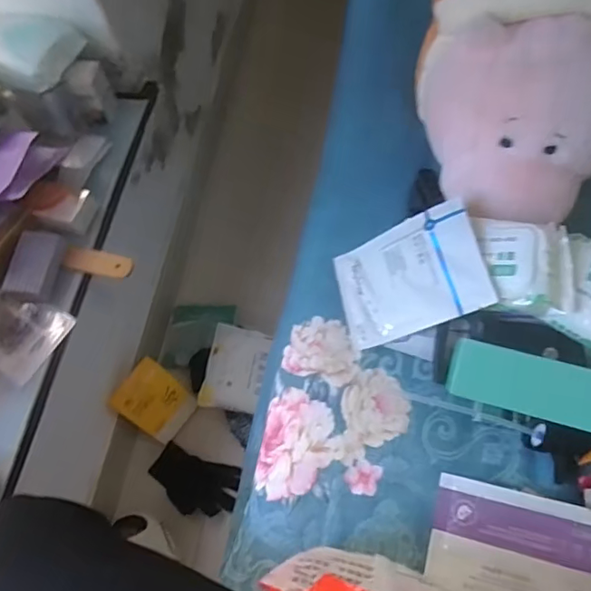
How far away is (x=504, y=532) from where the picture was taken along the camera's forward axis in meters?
0.483

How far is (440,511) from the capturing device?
1.657 ft

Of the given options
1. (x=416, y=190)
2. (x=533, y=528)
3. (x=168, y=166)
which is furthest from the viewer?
(x=168, y=166)

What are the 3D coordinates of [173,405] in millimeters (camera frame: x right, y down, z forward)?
(-224, 203, 992)

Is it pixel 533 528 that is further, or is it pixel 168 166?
pixel 168 166

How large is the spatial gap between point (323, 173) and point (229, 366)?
47.3 centimetres

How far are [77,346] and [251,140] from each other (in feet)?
1.838

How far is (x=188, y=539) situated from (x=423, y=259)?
0.690 metres

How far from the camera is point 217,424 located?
1.010m

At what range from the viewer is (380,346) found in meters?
0.566

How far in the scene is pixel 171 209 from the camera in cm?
106.1

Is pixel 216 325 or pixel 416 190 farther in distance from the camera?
pixel 216 325

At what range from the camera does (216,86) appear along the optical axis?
1.270m

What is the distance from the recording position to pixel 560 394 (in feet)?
1.578

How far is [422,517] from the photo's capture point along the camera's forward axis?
0.504 metres

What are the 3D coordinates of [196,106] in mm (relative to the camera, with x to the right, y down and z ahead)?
(-219, -416, 1189)

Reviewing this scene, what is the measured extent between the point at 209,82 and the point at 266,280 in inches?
19.58

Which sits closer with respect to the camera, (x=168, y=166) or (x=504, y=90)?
(x=504, y=90)

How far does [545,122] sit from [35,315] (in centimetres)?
65.3

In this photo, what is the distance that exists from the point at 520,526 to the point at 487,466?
6.0cm

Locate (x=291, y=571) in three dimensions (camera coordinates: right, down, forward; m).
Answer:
(-0.003, 0.213, 0.416)

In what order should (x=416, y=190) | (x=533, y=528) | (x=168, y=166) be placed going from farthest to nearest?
(x=168, y=166), (x=416, y=190), (x=533, y=528)

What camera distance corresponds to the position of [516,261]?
1.642 ft
